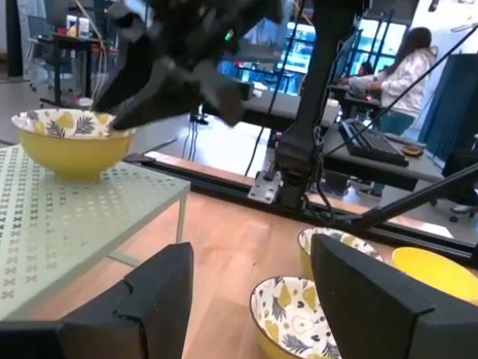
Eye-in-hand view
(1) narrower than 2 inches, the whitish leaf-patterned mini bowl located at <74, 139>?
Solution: No
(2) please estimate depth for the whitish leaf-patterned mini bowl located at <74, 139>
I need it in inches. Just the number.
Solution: 11.6
